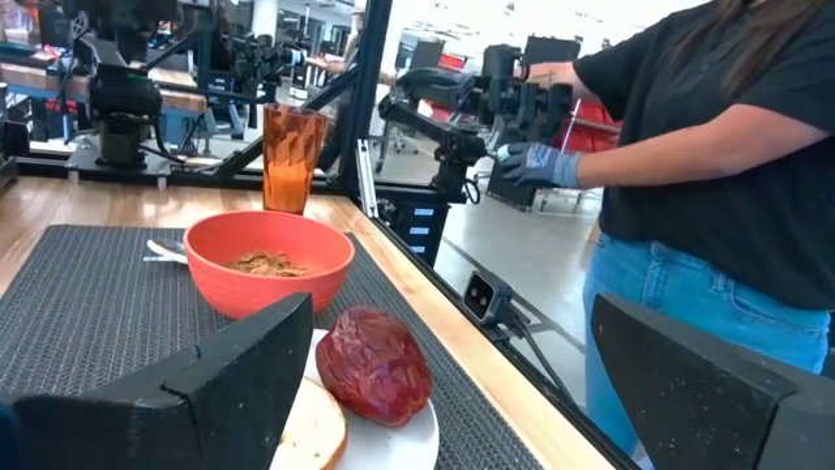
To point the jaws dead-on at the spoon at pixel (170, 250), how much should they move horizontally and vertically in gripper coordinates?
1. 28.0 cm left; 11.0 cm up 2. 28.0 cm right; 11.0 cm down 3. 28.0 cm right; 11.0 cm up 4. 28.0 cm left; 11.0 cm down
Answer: 4
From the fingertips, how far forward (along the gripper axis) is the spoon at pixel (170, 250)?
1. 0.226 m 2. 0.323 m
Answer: 2
